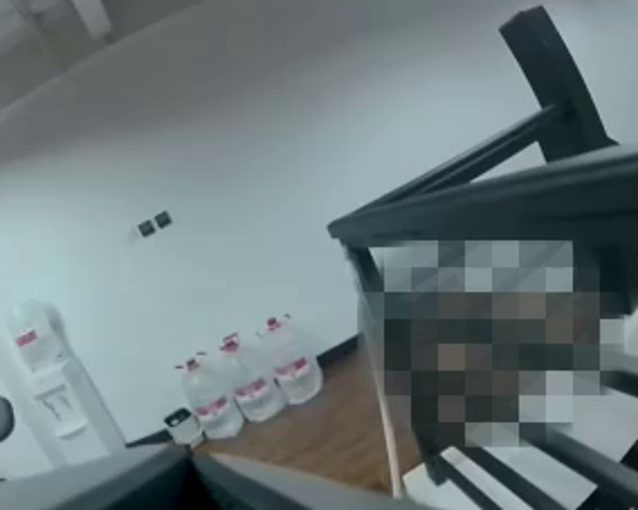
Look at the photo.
**Pixel (259, 416) is how far from pixel (174, 416)? In metres, please. Number only.**
0.57

**Could you work out the distance between pixel (113, 32) and pixel (147, 79)? In metres, please. Number only.**
0.45

**does pixel (147, 79) exceed 5 meters in distance from the camera**
no

**What's the camera's distance to pixel (113, 32)? In metres, please. Number only.**
1.78

**Say whether pixel (189, 14) is located less than 0.9 meters from the camera that shot this.**
no

**What's the length of the vector from pixel (347, 479) to pixel (113, 57)? In metres, please. Number only.**
2.72

**Which would the camera see as farther away: pixel (174, 416) or pixel (347, 479)?**
pixel (174, 416)

